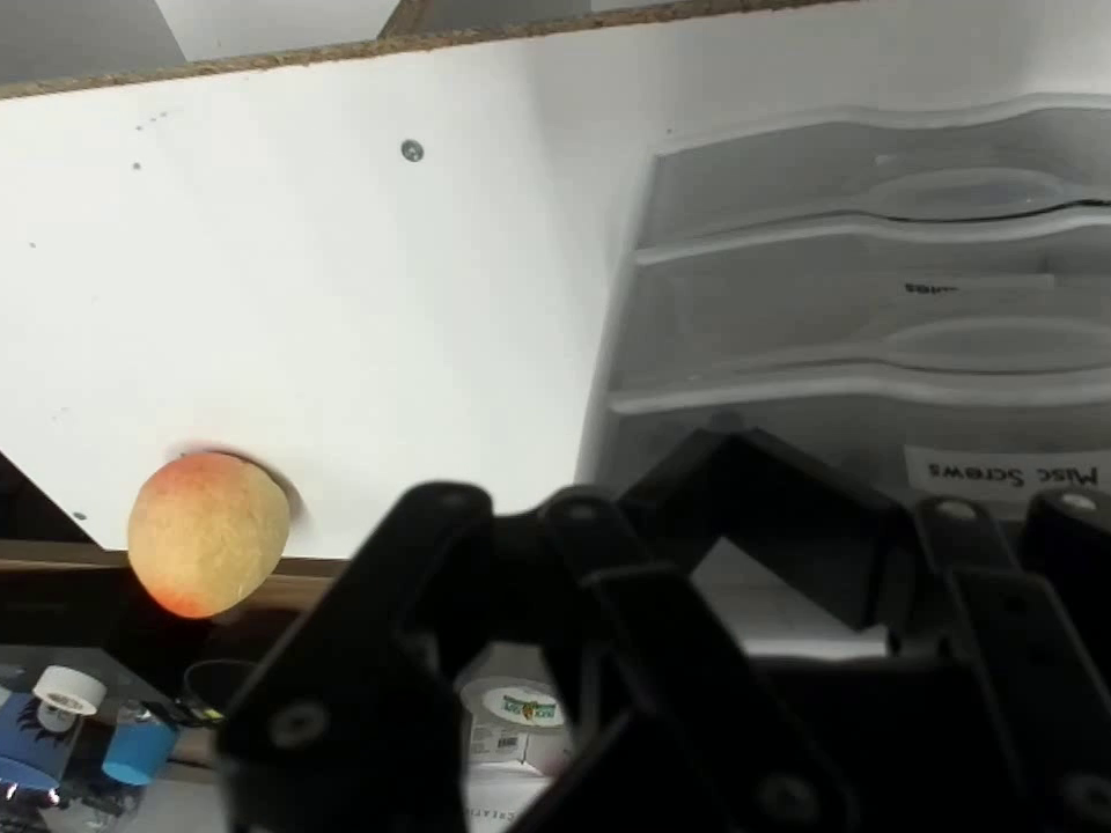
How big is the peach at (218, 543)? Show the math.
Physical size: about 7.4 cm
Endpoints: (151, 476), (259, 584)
Size in the image = sqrt((259 - 151)^2 + (584 - 476)^2) = 153 px
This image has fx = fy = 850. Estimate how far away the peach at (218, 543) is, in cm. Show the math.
Depth = focal length * physical size / size in the image = 850 * 7.4 / 153 = 41.1 cm
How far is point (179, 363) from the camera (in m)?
0.39
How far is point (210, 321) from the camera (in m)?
0.36
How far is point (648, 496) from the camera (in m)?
0.13
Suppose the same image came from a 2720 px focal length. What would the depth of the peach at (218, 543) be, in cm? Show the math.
Depth = focal length * physical size / size in the image = 2720 * 7.4 / 153 = 131.6 cm
